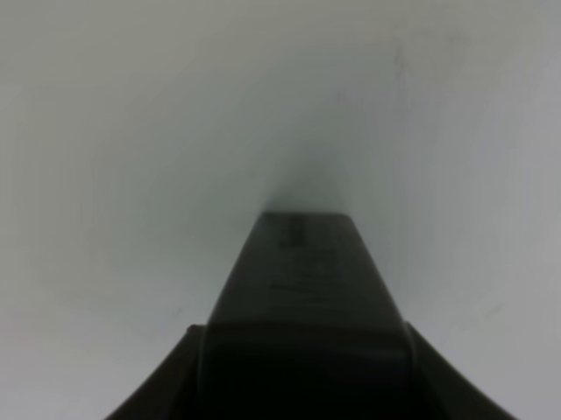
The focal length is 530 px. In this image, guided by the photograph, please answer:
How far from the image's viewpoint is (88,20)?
0.163m

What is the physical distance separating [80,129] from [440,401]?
13.5 cm

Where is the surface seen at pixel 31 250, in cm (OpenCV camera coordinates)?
(-8.5, 1.3, 18.1)

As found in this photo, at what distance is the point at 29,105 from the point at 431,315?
5.78 inches

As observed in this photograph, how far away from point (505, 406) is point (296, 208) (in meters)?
0.100

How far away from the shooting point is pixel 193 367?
9.5 cm

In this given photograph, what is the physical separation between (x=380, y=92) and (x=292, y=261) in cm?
7.1

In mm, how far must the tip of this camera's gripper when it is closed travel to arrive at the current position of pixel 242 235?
59

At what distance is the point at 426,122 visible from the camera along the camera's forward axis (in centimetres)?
16.5

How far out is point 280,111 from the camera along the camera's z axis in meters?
0.166

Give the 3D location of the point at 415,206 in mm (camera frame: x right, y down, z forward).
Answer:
(42, -2, 171)

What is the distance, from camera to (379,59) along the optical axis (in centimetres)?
16.1

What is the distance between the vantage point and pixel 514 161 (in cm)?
16.6

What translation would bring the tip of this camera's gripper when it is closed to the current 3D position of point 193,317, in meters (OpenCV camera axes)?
(-0.035, 0.006, 0.060)

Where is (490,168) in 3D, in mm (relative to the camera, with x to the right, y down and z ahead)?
(64, -14, 167)

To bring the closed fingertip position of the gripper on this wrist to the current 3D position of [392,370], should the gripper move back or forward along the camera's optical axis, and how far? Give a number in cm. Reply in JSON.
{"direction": "back", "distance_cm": 3.8}

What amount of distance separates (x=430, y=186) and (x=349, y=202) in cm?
2.6

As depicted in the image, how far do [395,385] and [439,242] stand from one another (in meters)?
0.094

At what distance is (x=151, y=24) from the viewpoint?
162 millimetres

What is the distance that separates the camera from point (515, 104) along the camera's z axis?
16.2cm

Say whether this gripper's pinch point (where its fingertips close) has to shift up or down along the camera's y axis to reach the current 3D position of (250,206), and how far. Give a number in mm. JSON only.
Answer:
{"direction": "up", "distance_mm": 32}

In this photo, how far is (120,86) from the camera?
167 millimetres
